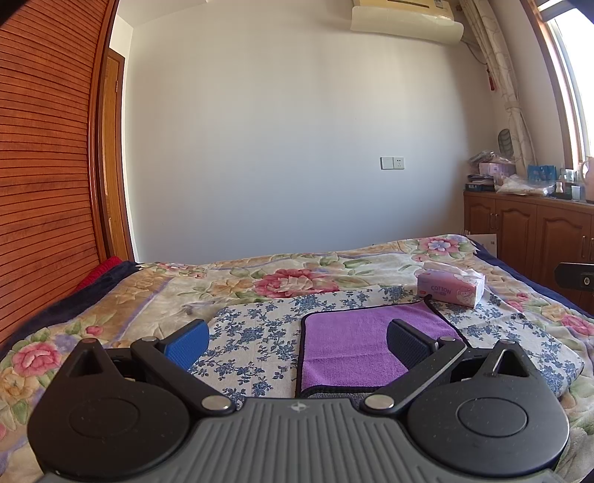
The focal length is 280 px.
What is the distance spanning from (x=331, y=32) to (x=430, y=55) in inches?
31.01

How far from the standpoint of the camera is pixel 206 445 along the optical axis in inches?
1.75

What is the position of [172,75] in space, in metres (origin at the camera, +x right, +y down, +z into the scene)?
(-0.954, -1.357, 1.568)

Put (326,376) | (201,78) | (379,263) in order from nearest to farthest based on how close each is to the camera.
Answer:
(326,376), (379,263), (201,78)

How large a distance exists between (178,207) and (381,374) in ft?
6.055

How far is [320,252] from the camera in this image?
112.5cm

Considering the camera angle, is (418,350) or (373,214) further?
(373,214)

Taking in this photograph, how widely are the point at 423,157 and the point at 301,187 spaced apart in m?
0.920

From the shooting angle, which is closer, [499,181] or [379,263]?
[379,263]

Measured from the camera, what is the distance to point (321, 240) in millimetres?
1910

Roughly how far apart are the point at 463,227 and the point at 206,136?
203.1 centimetres

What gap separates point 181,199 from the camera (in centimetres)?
181.9

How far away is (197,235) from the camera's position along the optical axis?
1888 mm

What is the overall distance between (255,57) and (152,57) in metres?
0.862

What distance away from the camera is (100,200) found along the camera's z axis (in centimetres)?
84.3

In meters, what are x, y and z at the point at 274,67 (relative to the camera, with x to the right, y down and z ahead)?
(-0.175, -1.317, 1.591)

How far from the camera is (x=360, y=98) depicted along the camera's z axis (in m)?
1.662

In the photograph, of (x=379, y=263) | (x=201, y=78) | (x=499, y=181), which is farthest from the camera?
(x=201, y=78)

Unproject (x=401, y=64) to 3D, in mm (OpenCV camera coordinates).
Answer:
(751, -1427, 1580)

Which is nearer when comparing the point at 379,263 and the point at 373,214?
the point at 379,263

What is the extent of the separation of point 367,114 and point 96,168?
1663mm

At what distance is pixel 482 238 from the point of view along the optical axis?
1568 mm

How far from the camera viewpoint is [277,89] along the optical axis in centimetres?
163.8
